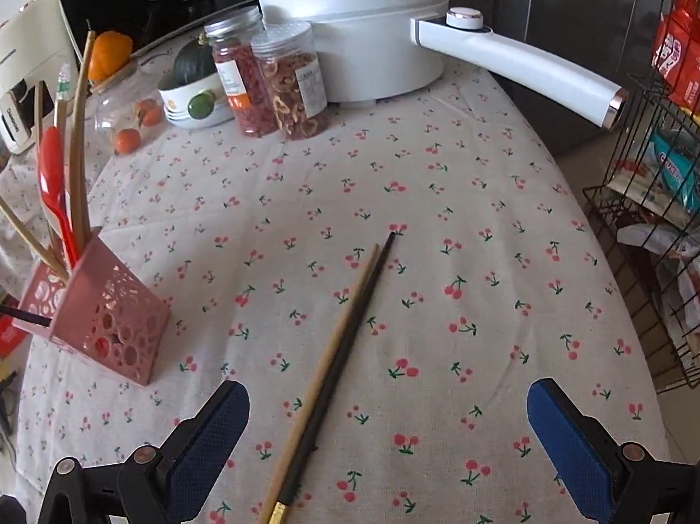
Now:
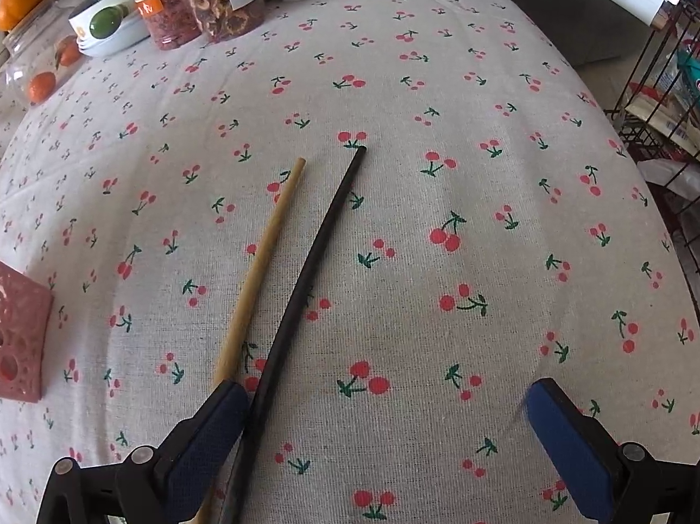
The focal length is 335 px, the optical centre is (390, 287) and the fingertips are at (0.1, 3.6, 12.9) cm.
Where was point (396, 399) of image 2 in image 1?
[421, 380]
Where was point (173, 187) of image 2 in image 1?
[277, 250]
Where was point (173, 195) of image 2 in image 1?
[278, 256]
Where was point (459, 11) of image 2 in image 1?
[472, 121]
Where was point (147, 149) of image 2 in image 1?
[251, 220]
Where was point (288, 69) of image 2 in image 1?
[352, 173]
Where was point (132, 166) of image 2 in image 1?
[240, 230]
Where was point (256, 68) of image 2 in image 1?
[329, 169]
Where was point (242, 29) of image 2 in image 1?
[313, 132]
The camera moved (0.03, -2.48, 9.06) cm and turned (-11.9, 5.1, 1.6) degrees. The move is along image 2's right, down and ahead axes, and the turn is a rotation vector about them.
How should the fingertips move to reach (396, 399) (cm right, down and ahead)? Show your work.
Match in image 1: (421, 380)
Lens distortion: small
Without the rotation = (421, 380) rotated by (11.9, -5.1, -1.6) degrees = (392, 307)
Parallax in y = 307 - 399 = -92 px
Pixels from centre = 307 - 287 = 20 px
Depth = (focal length * move down - pixels from centre * move ahead) / parallax = (335 * (-2.48) - 20 * 9.06) / (-92) = (-830.8 - 181.2) / (-92) = -1012 / (-92) = 11.0 cm
Right of the camera = (x - centre x) * depth / focal length = (396 - 390) * 11.0 / 335 = 0.2 cm
Down from the camera = (y - centre y) * depth / focal length = (399 - 287) * 11.0 / 335 = 3.7 cm
From the fingertips = (right, down, depth) - fingertips = (0.2, 3.7, 11.0) - (0.1, 3.6, 12.9) = (0.1, 0.1, -1.9) cm
Would closing now pinch that exact spot? yes
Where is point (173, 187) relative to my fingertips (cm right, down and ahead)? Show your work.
Match in image 1: (277, 250)
Lens distortion: too large to triangulate
Estimated depth: about 13.9 cm
Right of the camera: about -11.0 cm
Down from the camera: about -5.1 cm
From the fingertips = (right, down, depth) - fingertips = (-11.0, -5.1, 13.9) - (0.1, 3.6, 12.9) = (-11.1, -8.7, 1.0) cm
Would closing now pinch that exact spot? no
